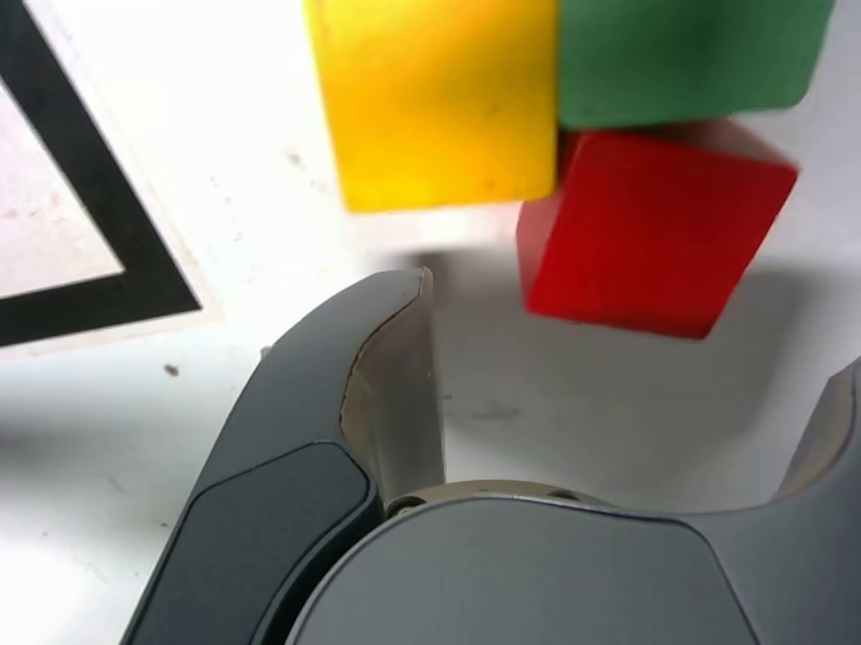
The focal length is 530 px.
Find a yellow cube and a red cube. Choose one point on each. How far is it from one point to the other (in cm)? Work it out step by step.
Yellow cube: at (437, 94), depth ~ 8.8 cm
Red cube: at (653, 229), depth ~ 9.7 cm
Difference across the image ~ 4.5 cm
Depth difference = 9.7 - 8.8 = 0.9 cm
Distance = sqrt(difference across the image**2 + depth difference**2) = sqrt(4.5**2 + 0.9**2) = 4.6 cm
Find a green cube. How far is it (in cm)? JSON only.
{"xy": [686, 55], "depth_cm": 8.1}
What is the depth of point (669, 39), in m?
0.08
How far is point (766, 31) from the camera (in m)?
0.08
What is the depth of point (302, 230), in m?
0.15
